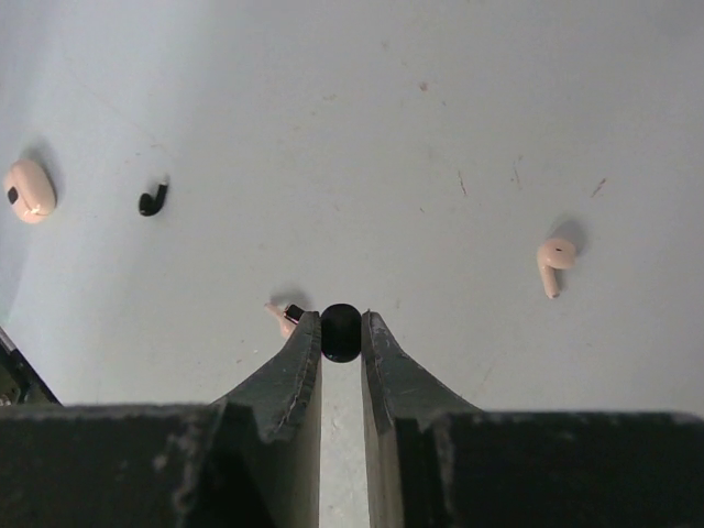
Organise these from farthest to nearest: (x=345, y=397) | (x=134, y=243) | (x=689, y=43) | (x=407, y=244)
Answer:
(x=134, y=243) → (x=345, y=397) → (x=407, y=244) → (x=689, y=43)

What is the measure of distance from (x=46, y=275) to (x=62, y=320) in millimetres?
46

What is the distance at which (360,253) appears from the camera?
296mm

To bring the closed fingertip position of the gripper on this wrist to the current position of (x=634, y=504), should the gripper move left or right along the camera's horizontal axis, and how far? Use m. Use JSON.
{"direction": "right", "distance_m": 0.021}

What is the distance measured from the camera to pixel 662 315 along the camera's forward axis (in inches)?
9.02

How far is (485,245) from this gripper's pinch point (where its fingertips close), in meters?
0.138

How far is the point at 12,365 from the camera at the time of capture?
505 mm

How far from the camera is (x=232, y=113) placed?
32.0 centimetres

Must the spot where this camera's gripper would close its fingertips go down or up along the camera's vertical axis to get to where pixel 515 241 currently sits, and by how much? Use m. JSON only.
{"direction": "up", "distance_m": 0.030}

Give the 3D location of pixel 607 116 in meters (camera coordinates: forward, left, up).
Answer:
(0.225, -0.121, 0.070)

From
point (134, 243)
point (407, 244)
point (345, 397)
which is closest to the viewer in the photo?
point (407, 244)

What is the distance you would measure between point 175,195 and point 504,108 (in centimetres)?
24.2

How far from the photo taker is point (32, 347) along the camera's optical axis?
1.597 ft

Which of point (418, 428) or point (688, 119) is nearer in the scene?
point (418, 428)

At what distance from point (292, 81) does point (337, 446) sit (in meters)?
0.247

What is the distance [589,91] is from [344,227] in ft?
0.492

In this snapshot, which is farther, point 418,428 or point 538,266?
point 538,266

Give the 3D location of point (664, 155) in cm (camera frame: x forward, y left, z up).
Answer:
(21.7, -14.4, 5.0)

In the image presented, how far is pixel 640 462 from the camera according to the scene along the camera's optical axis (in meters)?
0.032

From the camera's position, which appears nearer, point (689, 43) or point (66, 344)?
point (689, 43)

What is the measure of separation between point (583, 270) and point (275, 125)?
202 millimetres

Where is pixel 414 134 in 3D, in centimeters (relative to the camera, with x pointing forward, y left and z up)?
(26.7, -3.5, 7.3)

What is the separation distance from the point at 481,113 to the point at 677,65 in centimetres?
8.6

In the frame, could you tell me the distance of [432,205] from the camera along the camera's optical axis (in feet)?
0.885

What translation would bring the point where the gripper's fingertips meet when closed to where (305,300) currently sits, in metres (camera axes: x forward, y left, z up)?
(0.172, 0.029, -0.007)

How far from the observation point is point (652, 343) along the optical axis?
9.18 inches

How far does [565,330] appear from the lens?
250mm
